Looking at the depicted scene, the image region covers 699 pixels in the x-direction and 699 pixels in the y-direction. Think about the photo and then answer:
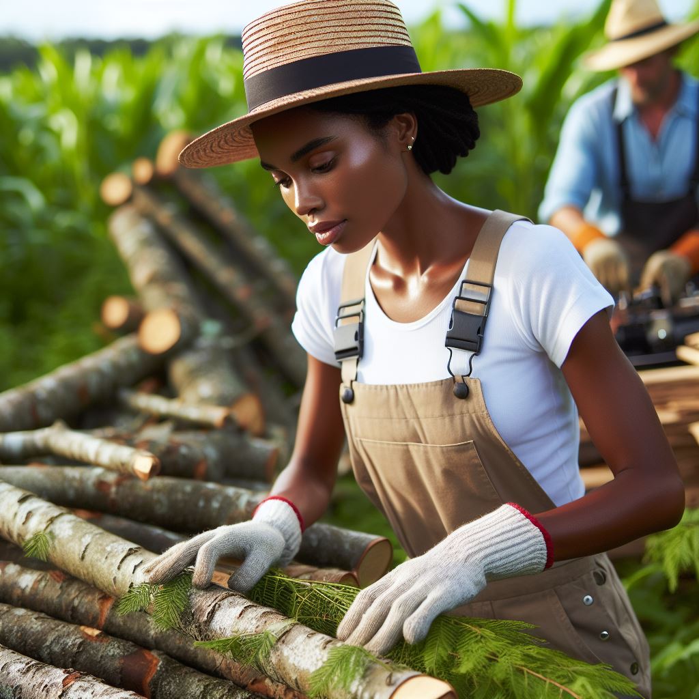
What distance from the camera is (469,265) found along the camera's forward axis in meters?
1.84

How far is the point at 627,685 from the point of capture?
1.40 meters

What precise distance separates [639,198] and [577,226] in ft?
1.72

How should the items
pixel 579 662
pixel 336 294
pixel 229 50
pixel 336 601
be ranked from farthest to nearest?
1. pixel 229 50
2. pixel 336 294
3. pixel 336 601
4. pixel 579 662

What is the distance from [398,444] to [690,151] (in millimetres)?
3382

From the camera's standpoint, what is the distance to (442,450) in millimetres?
1848

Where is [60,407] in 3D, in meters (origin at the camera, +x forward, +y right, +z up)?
(4.11, -1.40, -0.28)

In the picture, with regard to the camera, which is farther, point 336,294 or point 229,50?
point 229,50

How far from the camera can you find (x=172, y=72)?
8.15m

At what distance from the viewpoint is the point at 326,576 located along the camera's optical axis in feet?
6.68

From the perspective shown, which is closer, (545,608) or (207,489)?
(545,608)

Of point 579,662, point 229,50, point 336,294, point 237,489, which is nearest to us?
point 579,662

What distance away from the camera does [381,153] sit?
1.80 metres

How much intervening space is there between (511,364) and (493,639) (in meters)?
0.59

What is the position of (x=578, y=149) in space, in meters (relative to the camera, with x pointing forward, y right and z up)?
(4.56, 1.23, 1.08)

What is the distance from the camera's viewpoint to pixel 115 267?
20.4 ft

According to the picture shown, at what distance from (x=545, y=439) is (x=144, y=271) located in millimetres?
3942

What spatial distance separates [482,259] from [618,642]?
0.93 meters

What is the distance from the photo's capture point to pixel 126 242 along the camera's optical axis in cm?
578

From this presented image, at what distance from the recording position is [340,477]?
4.83m

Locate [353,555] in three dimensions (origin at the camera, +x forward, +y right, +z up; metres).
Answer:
(2.30, 0.01, -0.56)

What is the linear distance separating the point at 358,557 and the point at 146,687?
732mm

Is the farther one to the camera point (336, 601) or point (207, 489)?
point (207, 489)
